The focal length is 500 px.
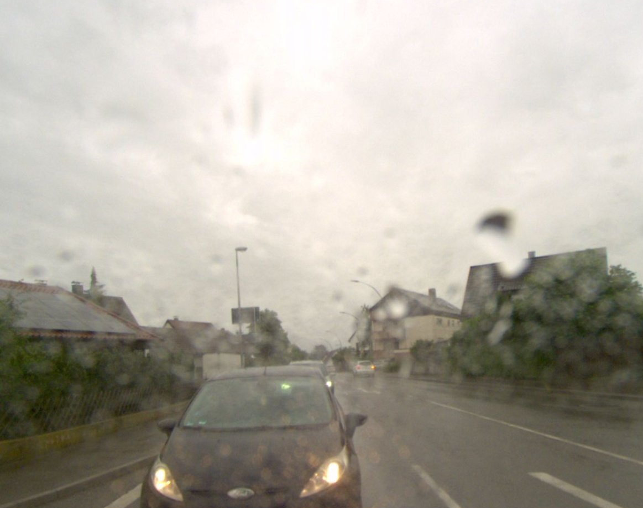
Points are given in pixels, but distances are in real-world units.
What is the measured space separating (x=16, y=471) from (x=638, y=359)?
22.2 meters

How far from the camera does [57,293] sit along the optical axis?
21418 mm

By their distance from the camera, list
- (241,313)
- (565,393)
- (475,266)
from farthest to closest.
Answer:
(475,266)
(241,313)
(565,393)

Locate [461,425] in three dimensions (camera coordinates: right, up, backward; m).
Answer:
(3.25, -3.93, -11.08)

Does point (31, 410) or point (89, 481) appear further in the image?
point (31, 410)

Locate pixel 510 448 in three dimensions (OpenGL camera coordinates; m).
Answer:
(3.22, -3.28, -8.07)

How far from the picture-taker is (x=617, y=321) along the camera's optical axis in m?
20.6

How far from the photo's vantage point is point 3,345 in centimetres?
1171

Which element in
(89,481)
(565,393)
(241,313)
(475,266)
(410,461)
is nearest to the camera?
(89,481)

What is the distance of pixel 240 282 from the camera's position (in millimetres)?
28665

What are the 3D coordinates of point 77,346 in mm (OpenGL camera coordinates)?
(-8578, -3283, -17372)

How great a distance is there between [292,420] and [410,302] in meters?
65.0

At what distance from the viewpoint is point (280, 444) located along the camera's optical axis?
13.1ft

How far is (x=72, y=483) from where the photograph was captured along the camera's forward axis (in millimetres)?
6363

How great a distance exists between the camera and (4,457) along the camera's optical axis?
717cm

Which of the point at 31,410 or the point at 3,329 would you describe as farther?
the point at 3,329

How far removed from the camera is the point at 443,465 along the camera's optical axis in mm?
6984

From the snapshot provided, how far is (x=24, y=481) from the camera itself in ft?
21.6

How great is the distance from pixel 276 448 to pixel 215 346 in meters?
37.6

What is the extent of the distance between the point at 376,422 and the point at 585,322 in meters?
12.1

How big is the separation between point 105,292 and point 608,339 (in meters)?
39.7

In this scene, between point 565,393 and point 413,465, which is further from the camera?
point 565,393

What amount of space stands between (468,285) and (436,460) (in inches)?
1417
